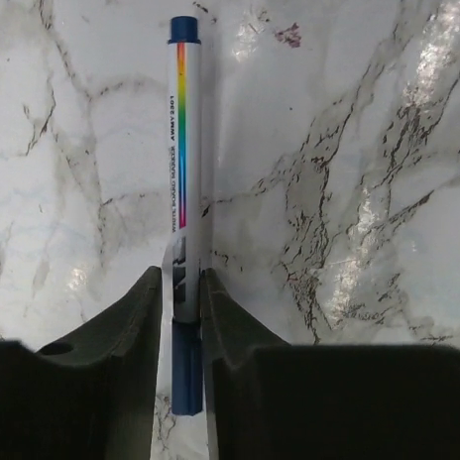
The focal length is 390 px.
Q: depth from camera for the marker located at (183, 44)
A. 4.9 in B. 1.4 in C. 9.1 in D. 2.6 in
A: A.
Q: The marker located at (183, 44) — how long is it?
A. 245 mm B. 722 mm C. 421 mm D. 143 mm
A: D.
